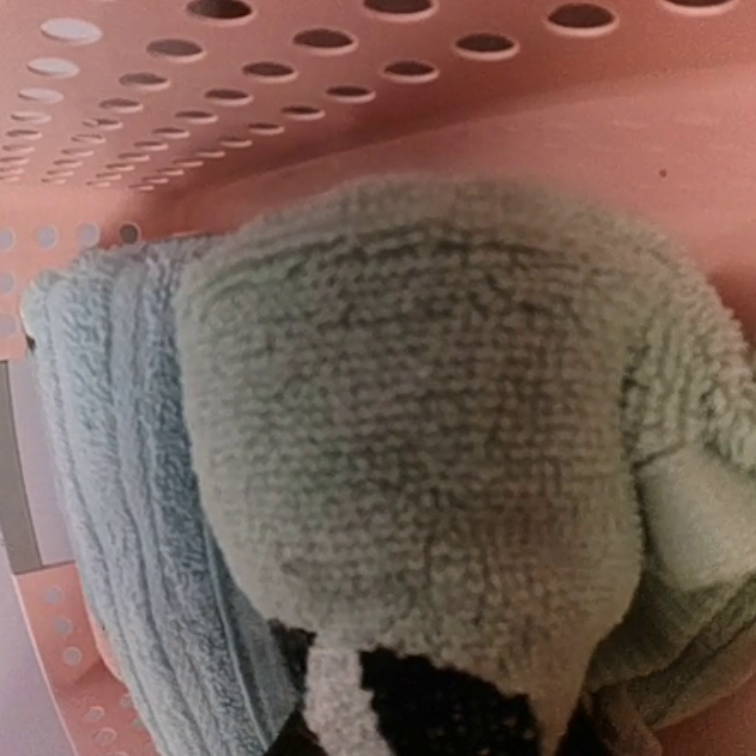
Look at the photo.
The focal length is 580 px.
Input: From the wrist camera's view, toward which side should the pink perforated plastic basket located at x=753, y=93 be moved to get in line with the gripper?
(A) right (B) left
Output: (B) left
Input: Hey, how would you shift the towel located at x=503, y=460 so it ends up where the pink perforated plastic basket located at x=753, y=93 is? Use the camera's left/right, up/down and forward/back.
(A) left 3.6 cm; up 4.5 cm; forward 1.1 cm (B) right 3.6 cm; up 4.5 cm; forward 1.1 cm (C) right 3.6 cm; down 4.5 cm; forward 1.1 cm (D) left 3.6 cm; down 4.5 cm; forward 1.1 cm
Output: (B) right 3.6 cm; up 4.5 cm; forward 1.1 cm
